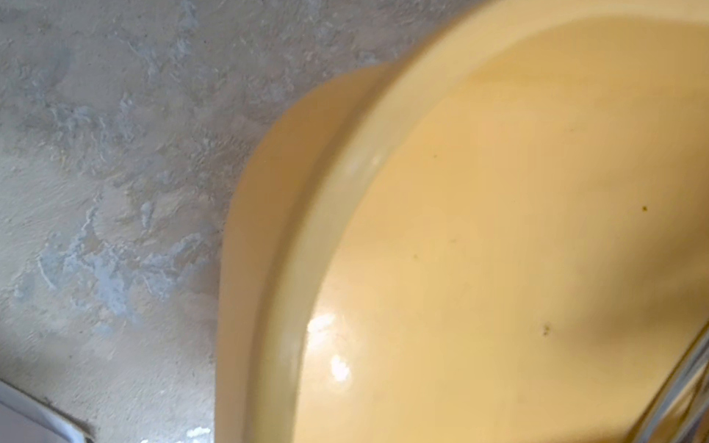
Q: Can you tell how far point (411, 311) is from the camera? Tell me briefly.
A: Point (411, 311) sits 15.9 cm from the camera.
Q: Can you tell how far point (512, 377) is from the camera? Tell me briefly.
A: Point (512, 377) sits 18.4 cm from the camera.
Q: Can you tell how far point (607, 288) is from the camera? Tell me briefly.
A: Point (607, 288) sits 19.3 cm from the camera.
Q: Can you tell how far point (591, 278) is from the camera? Tell me briefly.
A: Point (591, 278) sits 18.9 cm from the camera.
Q: Can you tell how far point (513, 237) is from the camera? Tell me briefly.
A: Point (513, 237) sits 16.9 cm from the camera.
Q: Can you tell how far point (524, 346) is from the camera? Tell me briefly.
A: Point (524, 346) sits 18.3 cm from the camera.
Q: how far away is point (607, 288) from point (513, 237)
Use a full sentence.
A: The direct distance between point (513, 237) and point (607, 288) works out to 4.9 cm.
Q: Please tell me the depth of point (522, 427) as seen from the camera. Use a full sentence.
A: As far as I can tell, point (522, 427) is 19.2 cm from the camera.
